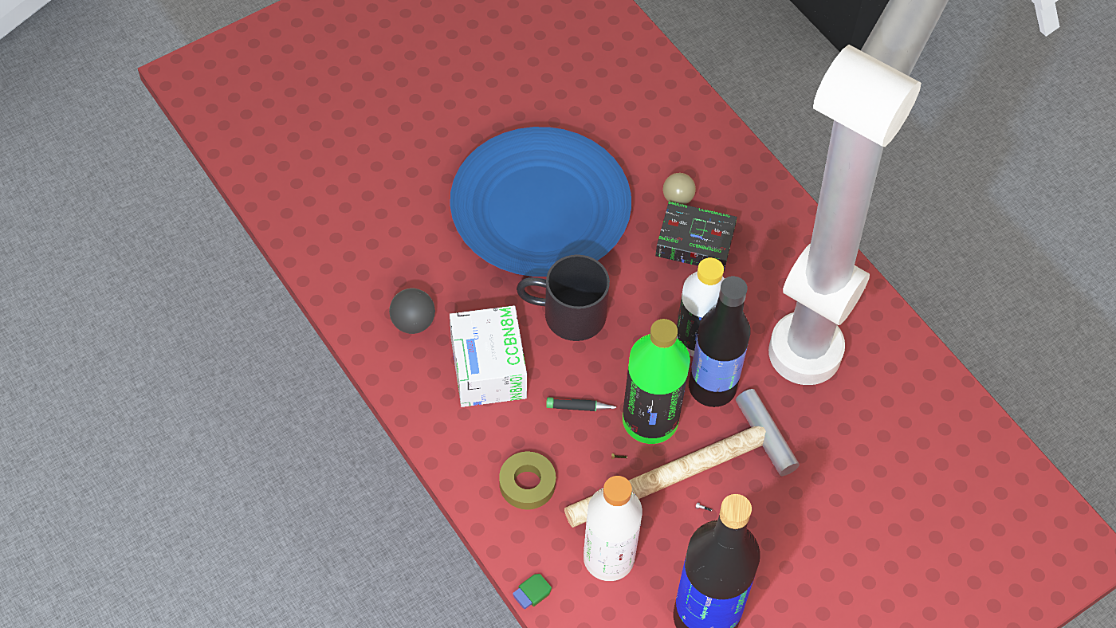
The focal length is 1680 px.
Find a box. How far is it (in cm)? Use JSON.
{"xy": [488, 356], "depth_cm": 201.2}
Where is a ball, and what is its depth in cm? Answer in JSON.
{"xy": [412, 311], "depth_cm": 205.4}
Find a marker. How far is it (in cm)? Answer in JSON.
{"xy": [576, 404], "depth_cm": 203.9}
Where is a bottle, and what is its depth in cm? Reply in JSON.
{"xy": [718, 570], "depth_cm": 172.6}
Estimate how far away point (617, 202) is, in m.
2.186
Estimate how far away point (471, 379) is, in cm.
199.6
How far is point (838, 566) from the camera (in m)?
1.953
